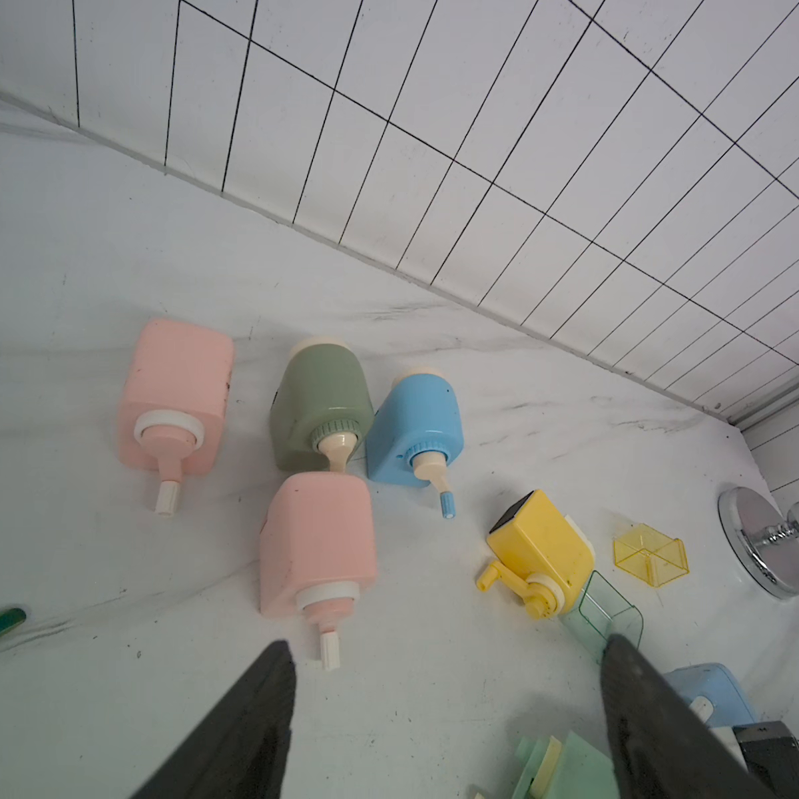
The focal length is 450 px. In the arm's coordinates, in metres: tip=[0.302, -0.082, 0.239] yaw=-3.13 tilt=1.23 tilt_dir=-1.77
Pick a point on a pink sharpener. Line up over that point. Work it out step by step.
Pink sharpener: pixel (170, 425)
Going straight down, the gripper lands at: (220, 748)
Offset right in the image ≈ -0.076 m
Offset up in the image ≈ 0.130 m
Image right, in the arm's axes = (cos(yaw), sin(yaw)) = (cos(-3.13), sin(-3.13)) = (-1.000, -0.012)
Image up, in the arm's axes = (-sin(yaw), cos(yaw)) = (0.012, -1.000)
Move = offset right · image right + offset up · image up = -0.076 · (-1.000, -0.012) + 0.130 · (0.012, -1.000) = (0.078, -0.129) m
Target = tip + move = (0.302, -0.082) + (0.078, -0.129) = (0.380, -0.211) m
Length of the move = √(0.078² + (-0.129)²) = 0.151 m
Lined up to begin with (within 0.02 m)? 0.151 ≥ 0.02, so no
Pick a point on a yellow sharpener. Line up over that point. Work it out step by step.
Yellow sharpener: pixel (542, 564)
Going straight down, the gripper lands at: (220, 748)
Offset right in the image ≈ 0.212 m
Offset up in the image ≈ 0.121 m
Image right, in the arm's axes = (cos(yaw), sin(yaw)) = (cos(-3.13), sin(-3.13)) = (-1.000, -0.012)
Image up, in the arm's axes = (-sin(yaw), cos(yaw)) = (0.012, -1.000)
Move = offset right · image right + offset up · image up = 0.212 · (-1.000, -0.012) + 0.121 · (0.012, -1.000) = (-0.211, -0.124) m
Target = tip + move = (0.302, -0.082) + (-0.211, -0.124) = (0.091, -0.206) m
Length of the move = √((-0.211)² + (-0.124)²) = 0.245 m
Lined up to begin with (within 0.02 m)? 0.245 ≥ 0.02, so no
